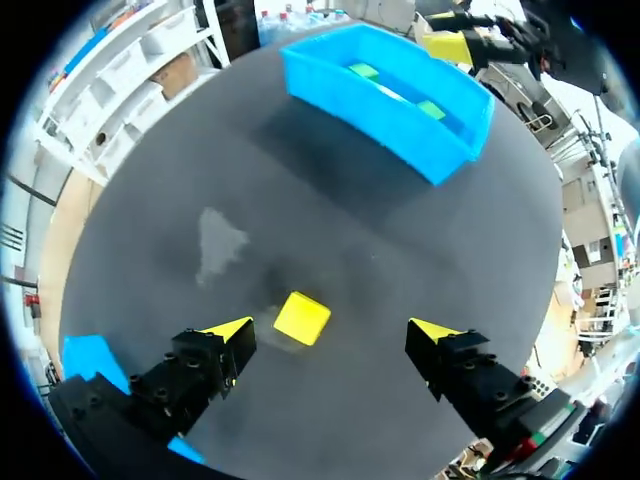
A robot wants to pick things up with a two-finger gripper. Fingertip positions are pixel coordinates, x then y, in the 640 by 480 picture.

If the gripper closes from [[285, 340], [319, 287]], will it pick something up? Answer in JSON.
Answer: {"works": true}

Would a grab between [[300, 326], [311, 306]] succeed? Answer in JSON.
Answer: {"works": false, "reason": "too_narrow"}

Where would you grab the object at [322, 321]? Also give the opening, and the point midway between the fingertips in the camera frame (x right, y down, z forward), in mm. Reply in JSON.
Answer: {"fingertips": [[274, 300], [332, 329]], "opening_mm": 54, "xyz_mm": [-22, 58, 164]}

